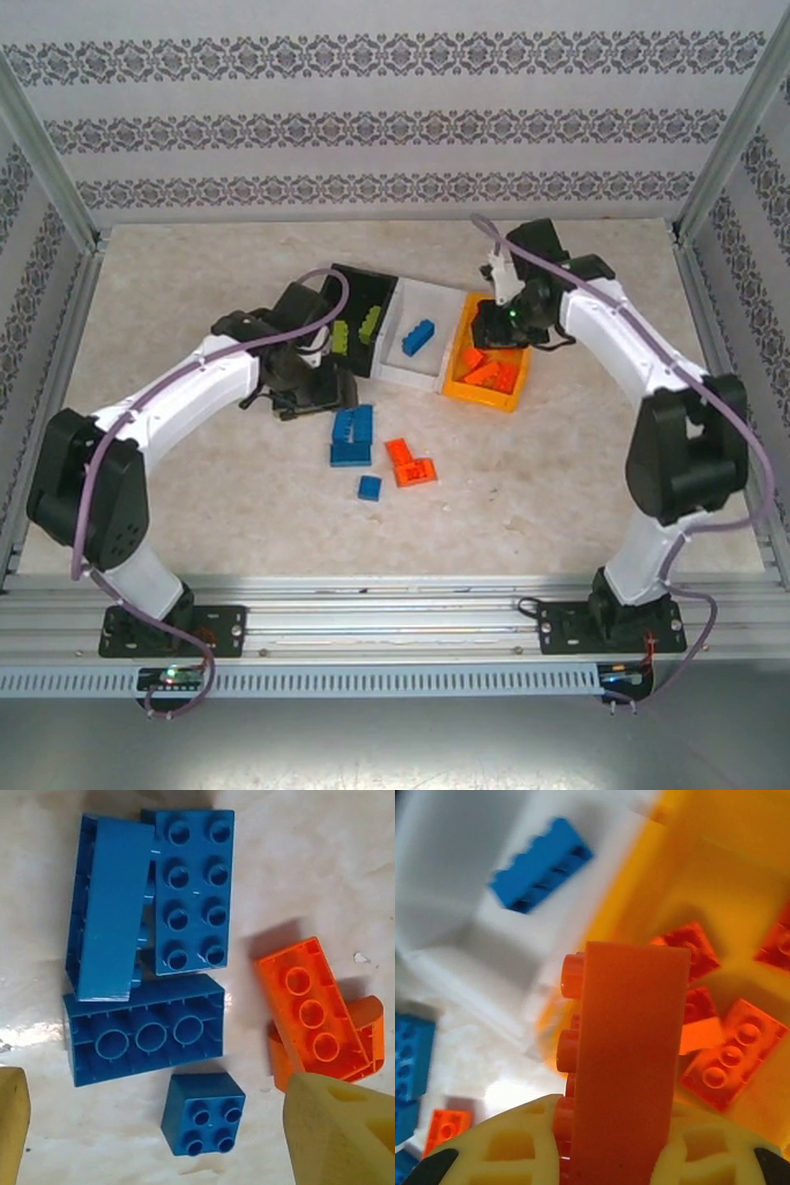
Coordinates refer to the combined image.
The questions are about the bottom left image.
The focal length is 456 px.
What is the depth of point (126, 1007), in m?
0.174
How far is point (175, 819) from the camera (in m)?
0.164
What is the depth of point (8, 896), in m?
0.172
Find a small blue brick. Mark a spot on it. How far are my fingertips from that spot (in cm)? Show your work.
Where the fingertips would meet: at (157, 1092), depth ~ 9.4 cm
Small blue brick: at (203, 1112), depth ~ 20.6 cm
Forward = object depth - fingertip depth = 20.6 - 9.4 = 11.2 cm
Right of the fingertips ~ 2.2 cm
Down from the fingertips ~ 5.0 cm
Straight-line distance = sqrt(forward**2 + right**2 + down**2) = sqrt(11.2**2 + 2.2**2 + 5.0**2) = 12.5 cm
